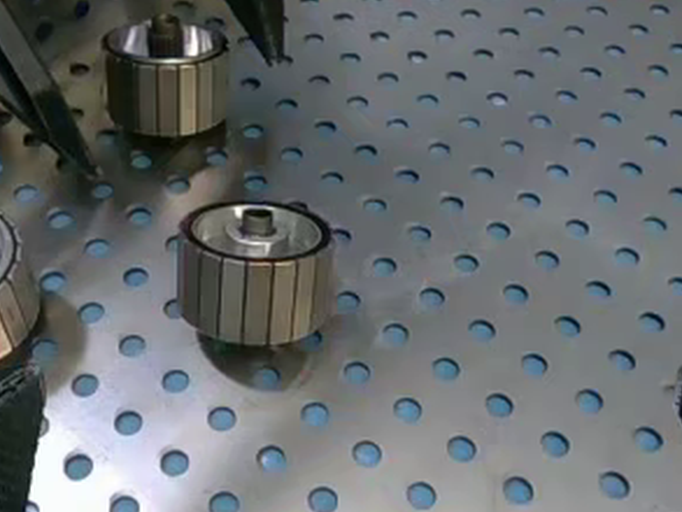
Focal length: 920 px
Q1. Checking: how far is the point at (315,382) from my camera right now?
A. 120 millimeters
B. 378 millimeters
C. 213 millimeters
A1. C

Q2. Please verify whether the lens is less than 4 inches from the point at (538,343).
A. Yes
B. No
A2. B

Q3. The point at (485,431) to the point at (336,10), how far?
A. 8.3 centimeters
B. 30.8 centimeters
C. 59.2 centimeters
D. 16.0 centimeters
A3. D

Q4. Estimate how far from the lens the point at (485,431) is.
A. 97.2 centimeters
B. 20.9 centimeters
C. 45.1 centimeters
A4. B

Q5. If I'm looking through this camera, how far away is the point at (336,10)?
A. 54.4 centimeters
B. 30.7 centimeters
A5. B

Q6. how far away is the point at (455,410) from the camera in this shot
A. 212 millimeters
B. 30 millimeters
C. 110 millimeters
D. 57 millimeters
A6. A

